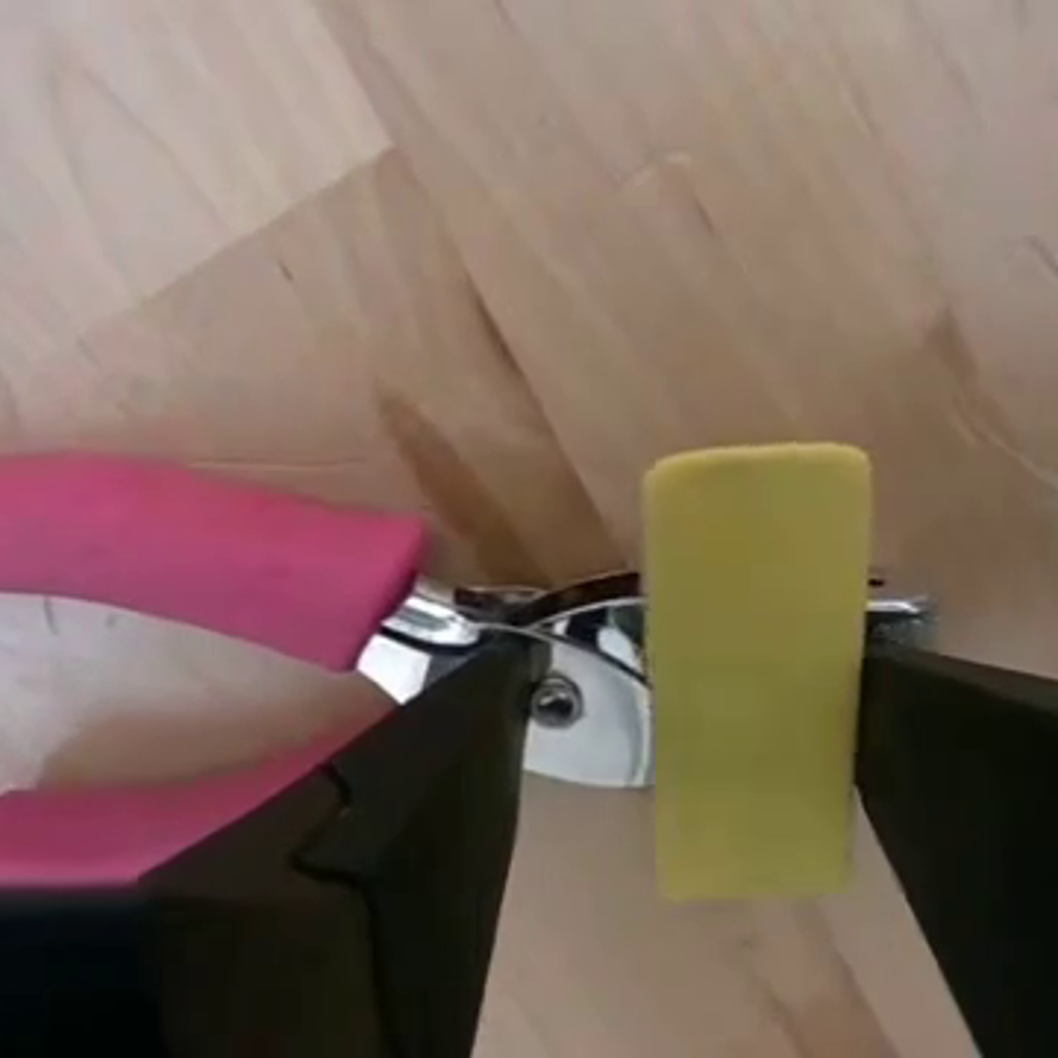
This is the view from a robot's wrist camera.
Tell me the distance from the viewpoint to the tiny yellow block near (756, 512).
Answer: Around 8.9 centimeters.
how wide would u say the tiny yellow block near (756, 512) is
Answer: Around 2.1 centimeters.
